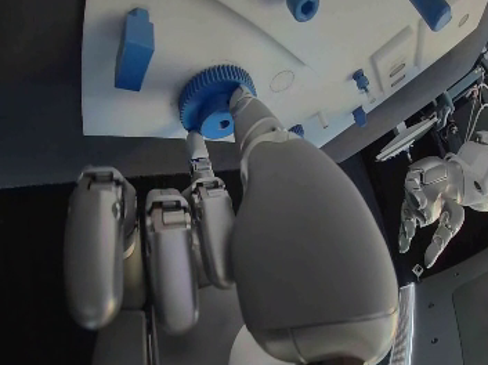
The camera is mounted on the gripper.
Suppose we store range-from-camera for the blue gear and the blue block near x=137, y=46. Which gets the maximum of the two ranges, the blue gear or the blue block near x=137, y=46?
the blue gear
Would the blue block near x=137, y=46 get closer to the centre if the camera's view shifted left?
yes
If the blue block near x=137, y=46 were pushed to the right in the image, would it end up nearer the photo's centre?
yes
